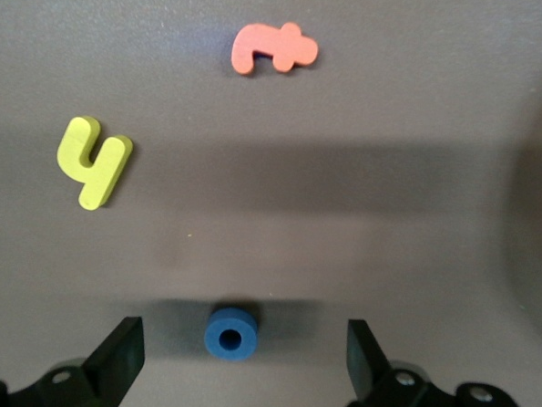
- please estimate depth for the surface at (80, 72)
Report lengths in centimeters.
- Roughly 13.6 cm.
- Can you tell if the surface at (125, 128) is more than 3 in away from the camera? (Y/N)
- Y.
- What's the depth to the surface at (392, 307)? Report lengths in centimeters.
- Roughly 16.6 cm.
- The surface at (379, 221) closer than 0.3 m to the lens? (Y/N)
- Y.
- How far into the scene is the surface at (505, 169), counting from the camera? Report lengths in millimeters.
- Roughly 146 mm.
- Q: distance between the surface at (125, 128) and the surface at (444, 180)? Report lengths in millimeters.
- Roughly 134 mm.
